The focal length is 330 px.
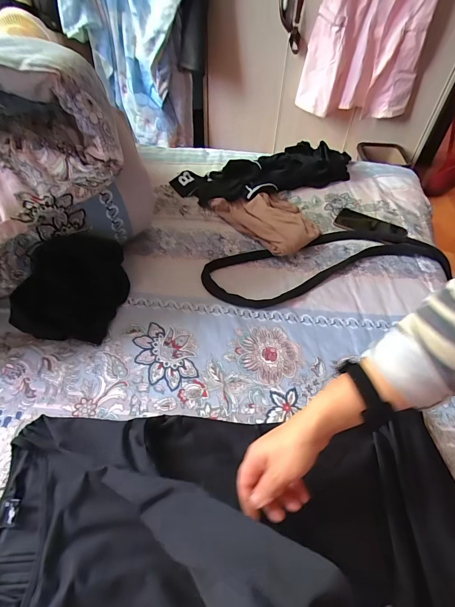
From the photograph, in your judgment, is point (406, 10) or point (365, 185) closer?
point (365, 185)

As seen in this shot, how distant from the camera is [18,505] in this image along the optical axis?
421 mm

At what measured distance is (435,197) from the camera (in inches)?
70.96

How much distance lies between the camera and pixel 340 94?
1.455m

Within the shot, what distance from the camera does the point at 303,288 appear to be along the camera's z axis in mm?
690

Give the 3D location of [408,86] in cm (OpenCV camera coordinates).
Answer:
(76.4, -91.5, 140.1)

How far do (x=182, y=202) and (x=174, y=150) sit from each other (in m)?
0.253

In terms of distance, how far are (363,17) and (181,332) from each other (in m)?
1.405

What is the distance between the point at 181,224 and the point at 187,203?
0.087 meters

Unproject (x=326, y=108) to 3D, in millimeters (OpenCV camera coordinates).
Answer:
(444, -875, 1492)

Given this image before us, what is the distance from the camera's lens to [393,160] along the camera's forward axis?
64.70 inches

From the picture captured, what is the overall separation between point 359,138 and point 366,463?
5.097 feet

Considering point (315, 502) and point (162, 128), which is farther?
point (162, 128)

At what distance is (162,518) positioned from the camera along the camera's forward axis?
36.0 cm

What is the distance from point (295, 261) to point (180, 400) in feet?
1.303

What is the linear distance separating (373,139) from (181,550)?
1.789m

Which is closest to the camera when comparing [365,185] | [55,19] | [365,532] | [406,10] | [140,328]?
[365,532]

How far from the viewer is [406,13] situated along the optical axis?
1196 millimetres

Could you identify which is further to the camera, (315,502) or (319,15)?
(319,15)

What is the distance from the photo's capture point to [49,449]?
46.4 centimetres

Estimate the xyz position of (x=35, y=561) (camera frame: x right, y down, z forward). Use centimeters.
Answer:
(-23.2, 31.1, 40.1)

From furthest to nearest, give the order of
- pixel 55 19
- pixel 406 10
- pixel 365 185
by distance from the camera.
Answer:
1. pixel 55 19
2. pixel 406 10
3. pixel 365 185

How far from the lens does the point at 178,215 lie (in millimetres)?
818
